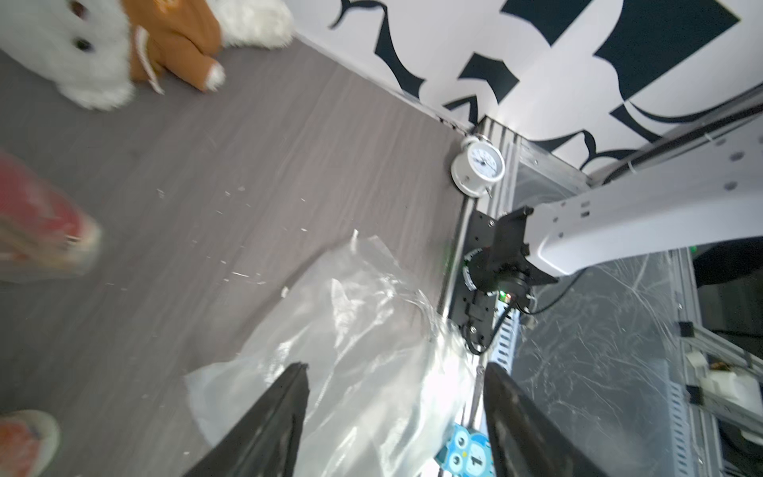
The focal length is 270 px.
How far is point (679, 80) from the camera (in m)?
0.422
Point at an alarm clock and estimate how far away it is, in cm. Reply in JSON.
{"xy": [478, 167], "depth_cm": 45.9}
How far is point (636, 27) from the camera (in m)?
0.381
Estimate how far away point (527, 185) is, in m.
0.546
